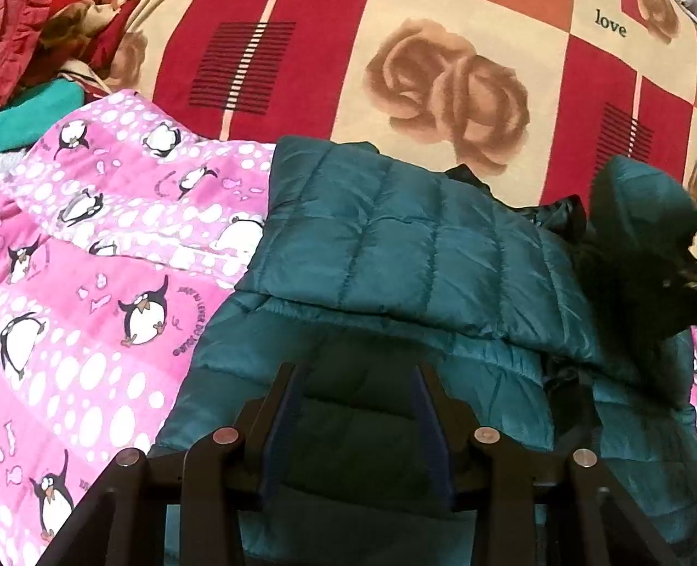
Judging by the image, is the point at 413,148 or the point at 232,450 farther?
the point at 413,148

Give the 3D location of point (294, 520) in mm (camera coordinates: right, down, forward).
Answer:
(-24, 102, 118)

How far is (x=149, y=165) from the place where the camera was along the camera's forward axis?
316 millimetres

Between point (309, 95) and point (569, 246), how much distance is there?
33.2 cm

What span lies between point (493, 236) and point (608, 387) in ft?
0.51

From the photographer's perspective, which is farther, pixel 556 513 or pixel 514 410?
pixel 514 410

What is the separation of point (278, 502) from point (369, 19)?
464mm

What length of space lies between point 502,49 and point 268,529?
0.48m

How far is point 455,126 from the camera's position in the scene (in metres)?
0.35

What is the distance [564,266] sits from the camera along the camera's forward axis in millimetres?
244

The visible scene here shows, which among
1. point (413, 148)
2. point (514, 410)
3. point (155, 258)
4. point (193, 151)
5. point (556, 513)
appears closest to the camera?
point (556, 513)

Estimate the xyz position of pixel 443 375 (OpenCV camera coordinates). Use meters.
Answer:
(0.053, 0.052, 0.179)

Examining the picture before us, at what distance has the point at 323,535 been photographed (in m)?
0.12

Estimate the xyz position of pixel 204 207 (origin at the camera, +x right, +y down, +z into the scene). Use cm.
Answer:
(-12.2, -6.3, 26.3)

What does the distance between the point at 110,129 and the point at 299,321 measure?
1.123 feet

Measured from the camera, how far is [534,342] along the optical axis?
0.619 ft

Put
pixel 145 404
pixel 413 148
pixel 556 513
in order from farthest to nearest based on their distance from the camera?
pixel 413 148 → pixel 145 404 → pixel 556 513

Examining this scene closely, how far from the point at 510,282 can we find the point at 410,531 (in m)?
0.16

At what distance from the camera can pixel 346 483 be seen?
0.13 metres

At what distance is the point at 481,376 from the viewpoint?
0.18 meters

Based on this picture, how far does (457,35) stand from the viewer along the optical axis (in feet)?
1.01

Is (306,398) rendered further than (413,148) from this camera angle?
No

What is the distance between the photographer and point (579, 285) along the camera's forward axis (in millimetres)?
230
